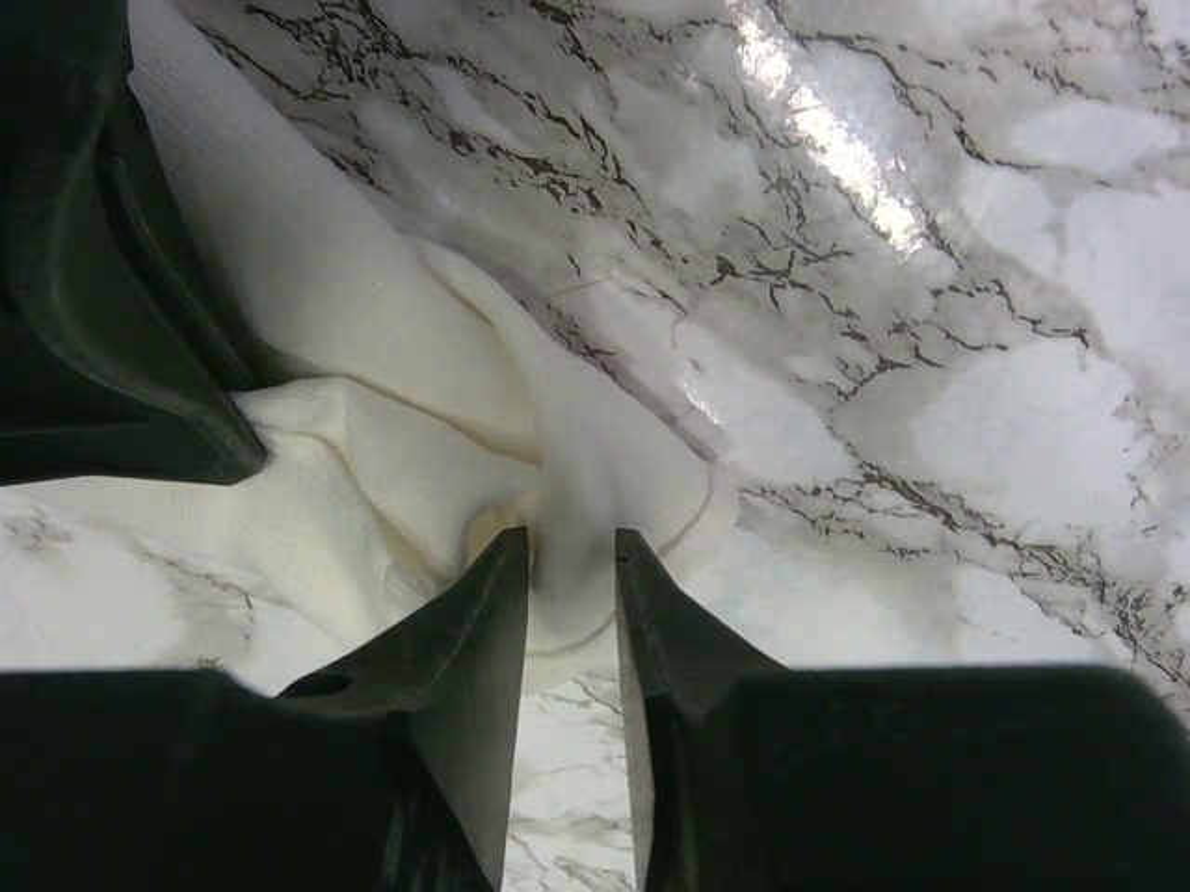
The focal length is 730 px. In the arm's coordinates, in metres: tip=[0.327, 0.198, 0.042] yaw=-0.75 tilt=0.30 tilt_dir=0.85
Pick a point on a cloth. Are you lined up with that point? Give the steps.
Cloth: pixel (432, 426)
Spot straight below the gripper: (570, 546)
Offset right in the image ≈ -0.026 m
Offset up in the image ≈ 0.025 m
Image right, in the arm's axes = (cos(yaw), sin(yaw)) = (cos(-0.75), sin(-0.75)) = (0.732, -0.682)
Image up, in the arm's axes = (-sin(yaw), cos(yaw)) = (0.682, 0.732)
Move = offset right × image right + offset up × image up = -0.026 × (0.732, -0.682) + 0.025 × (0.682, 0.732) = (-0.002, 0.036) m
Goal = tip + move = (0.327, 0.198) + (-0.002, 0.036) = (0.325, 0.234) m
Length of the move = √((-0.002)² + 0.036²) = 0.036 m
Lined up (within 0.02 m)? 0.036 ≥ 0.02, so no
